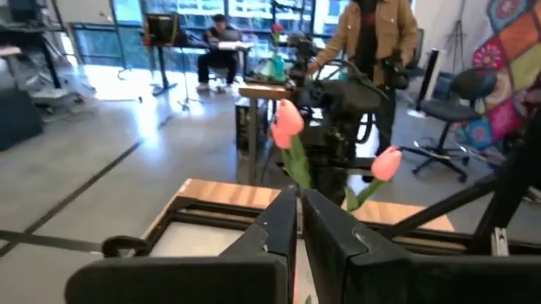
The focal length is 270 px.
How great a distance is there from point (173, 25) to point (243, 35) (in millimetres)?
1032

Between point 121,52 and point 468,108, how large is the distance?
204.76 inches

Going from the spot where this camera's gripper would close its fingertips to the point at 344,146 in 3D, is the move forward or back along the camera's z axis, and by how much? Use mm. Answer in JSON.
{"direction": "forward", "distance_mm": 339}

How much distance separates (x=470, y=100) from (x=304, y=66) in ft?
5.710

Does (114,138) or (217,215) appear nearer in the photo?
(217,215)

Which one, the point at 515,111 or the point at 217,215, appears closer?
the point at 217,215

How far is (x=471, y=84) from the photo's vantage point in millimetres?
2421

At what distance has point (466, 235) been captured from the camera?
65.2cm

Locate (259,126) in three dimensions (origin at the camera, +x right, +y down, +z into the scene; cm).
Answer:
(-11.3, -22.4, 216.5)

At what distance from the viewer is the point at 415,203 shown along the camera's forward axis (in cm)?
211.6

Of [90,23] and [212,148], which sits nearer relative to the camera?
[212,148]

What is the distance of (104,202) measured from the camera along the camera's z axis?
2.002 m

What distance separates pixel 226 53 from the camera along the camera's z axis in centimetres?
416.9

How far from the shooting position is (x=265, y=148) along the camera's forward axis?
235.1 centimetres

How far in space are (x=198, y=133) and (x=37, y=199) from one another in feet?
4.994

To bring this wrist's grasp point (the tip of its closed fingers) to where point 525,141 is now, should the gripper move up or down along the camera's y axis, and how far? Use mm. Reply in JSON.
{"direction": "up", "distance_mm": 42}

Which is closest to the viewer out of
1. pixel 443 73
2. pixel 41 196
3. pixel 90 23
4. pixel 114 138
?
pixel 41 196

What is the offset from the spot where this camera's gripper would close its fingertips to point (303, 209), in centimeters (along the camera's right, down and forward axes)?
(0.0, 0.0, -1.7)

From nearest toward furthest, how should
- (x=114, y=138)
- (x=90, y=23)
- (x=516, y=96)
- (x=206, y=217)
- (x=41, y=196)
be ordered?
(x=206, y=217) < (x=41, y=196) < (x=516, y=96) < (x=114, y=138) < (x=90, y=23)

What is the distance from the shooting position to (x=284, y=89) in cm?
180.6

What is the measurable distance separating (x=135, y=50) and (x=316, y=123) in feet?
17.188

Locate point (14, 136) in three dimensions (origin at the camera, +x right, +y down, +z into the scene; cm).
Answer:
(-249.0, -17.6, 260.8)

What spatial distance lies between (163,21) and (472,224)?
3997mm

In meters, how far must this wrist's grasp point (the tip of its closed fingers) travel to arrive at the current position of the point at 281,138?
0.233

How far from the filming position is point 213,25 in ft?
12.946

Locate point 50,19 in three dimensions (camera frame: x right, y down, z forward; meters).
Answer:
(-2.653, -1.615, 3.222)

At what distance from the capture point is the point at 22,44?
9.965 ft
